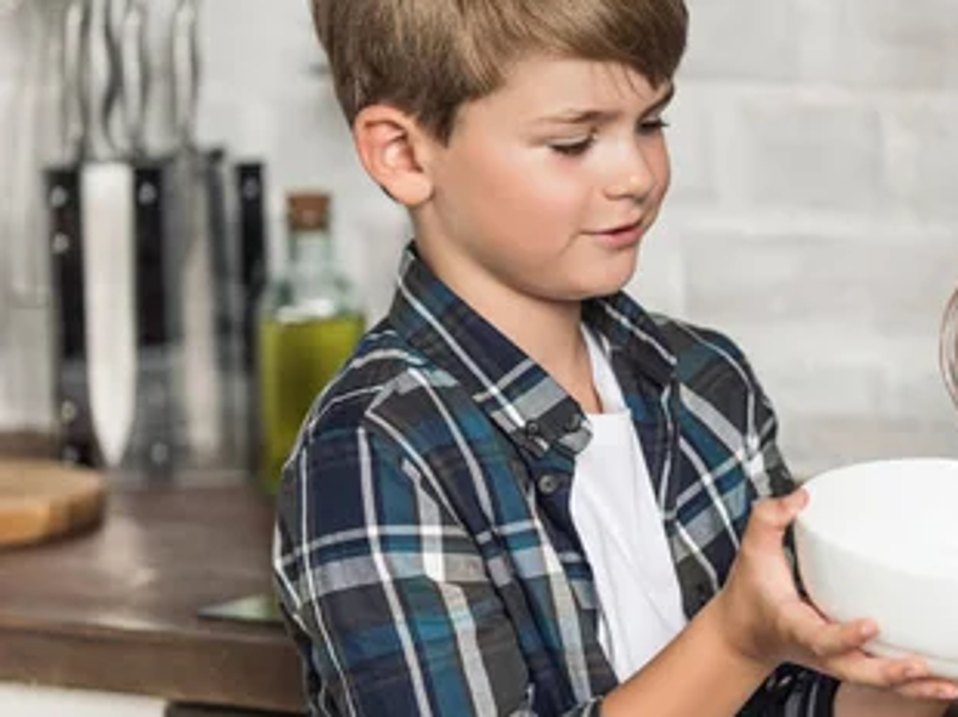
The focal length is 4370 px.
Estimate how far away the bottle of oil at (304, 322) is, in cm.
260.3
